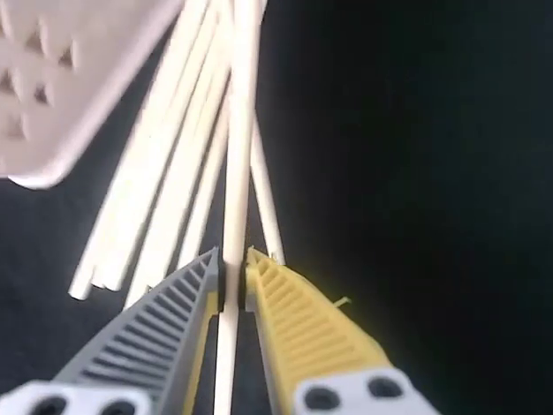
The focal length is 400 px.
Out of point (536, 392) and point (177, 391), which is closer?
point (177, 391)

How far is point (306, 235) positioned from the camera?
16.5 centimetres

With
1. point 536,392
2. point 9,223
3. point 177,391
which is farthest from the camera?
point 9,223

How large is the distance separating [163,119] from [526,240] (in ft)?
0.494

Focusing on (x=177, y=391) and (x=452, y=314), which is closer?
(x=177, y=391)

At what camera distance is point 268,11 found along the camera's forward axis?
6.62 inches

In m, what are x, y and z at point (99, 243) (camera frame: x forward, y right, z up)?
(0.176, -0.078, -0.016)

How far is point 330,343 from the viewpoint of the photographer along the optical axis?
92 mm

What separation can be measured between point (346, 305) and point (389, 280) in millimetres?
20

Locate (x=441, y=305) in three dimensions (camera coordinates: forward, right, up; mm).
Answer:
(157, 63, -38)

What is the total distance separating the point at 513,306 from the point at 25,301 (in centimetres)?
20.6

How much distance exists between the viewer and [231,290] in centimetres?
13.2

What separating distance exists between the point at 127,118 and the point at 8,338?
11.6 centimetres

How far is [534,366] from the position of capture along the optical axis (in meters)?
0.151

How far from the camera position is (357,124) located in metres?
0.163

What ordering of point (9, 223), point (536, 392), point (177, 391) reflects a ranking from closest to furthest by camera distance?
point (177, 391) → point (536, 392) → point (9, 223)

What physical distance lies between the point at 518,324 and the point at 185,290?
0.125m

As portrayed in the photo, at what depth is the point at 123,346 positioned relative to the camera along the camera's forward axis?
0.086m

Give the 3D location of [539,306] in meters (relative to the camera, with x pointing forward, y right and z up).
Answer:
(0.151, 0.097, -0.037)

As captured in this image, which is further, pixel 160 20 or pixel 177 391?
pixel 160 20

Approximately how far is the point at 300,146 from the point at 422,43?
0.062 metres

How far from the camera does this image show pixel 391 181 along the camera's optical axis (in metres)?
0.161

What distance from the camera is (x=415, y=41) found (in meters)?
0.161
